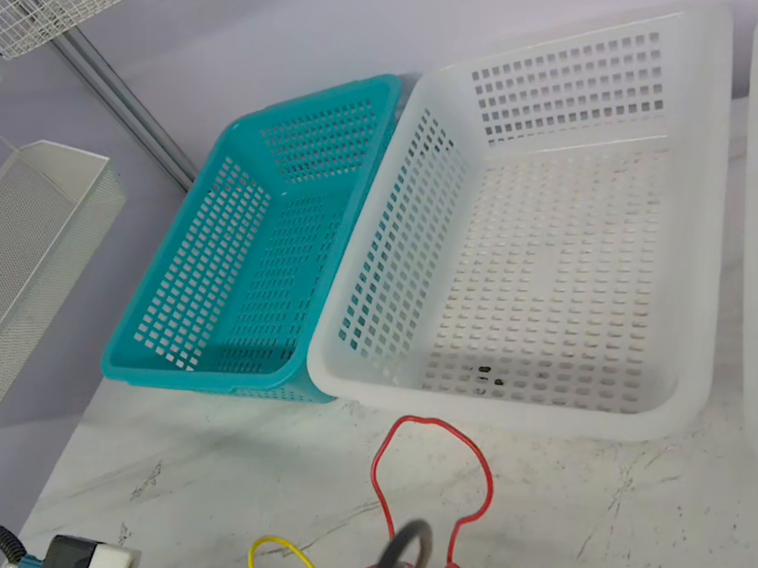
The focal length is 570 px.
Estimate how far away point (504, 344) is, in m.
0.471
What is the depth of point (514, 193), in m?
0.557
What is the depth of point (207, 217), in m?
0.674
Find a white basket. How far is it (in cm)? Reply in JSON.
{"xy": [524, 296], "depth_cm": 48.5}
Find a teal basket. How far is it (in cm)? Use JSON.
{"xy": [223, 310], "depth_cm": 67.4}
